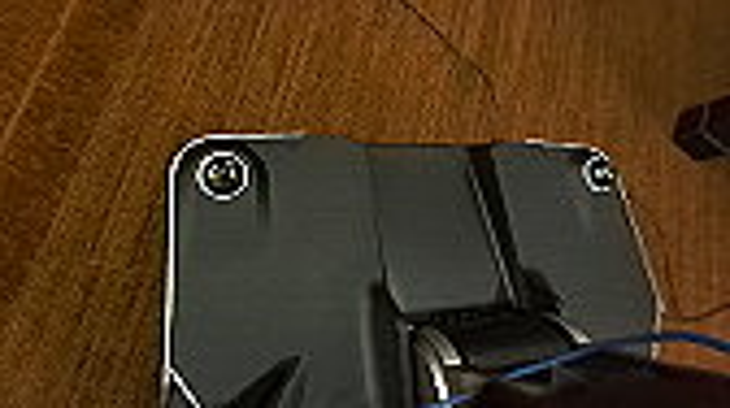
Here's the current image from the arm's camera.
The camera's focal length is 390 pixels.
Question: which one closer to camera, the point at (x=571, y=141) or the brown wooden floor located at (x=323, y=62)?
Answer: The brown wooden floor located at (x=323, y=62) is the nearer one.

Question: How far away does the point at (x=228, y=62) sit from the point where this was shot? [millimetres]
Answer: Roughly 745 mm from the viewpoint.

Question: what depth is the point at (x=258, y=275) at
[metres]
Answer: The camera is 0.418 m from the point at (x=258, y=275).

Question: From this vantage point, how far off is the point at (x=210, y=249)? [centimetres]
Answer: The camera is 41.2 cm from the point at (x=210, y=249).

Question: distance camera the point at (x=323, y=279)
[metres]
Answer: It's roughly 0.431 m from the lens.

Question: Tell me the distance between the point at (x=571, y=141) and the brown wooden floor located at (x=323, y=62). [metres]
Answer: Somewhere around 0.663 m.

